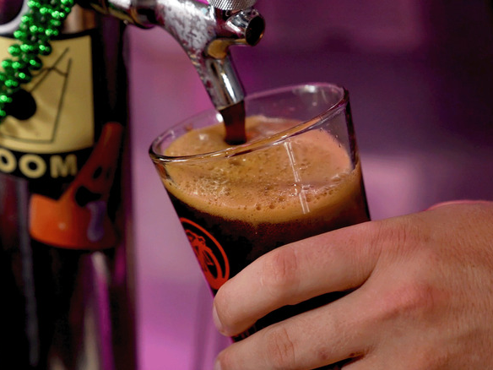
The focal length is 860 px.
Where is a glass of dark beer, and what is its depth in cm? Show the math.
Location: (263, 180)
Edge pixels: (185, 231), (349, 122)
Apparent span = √((349 − 185)² + (231 − 122)²) = 197 px
Physical span ≈ 8.8 cm
Depth = focal length × physical span / apparent span = 860 × 8.8 / 197 = 38.4 cm
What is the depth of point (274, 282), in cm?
35.9
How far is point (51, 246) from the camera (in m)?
0.445
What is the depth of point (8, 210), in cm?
43.9
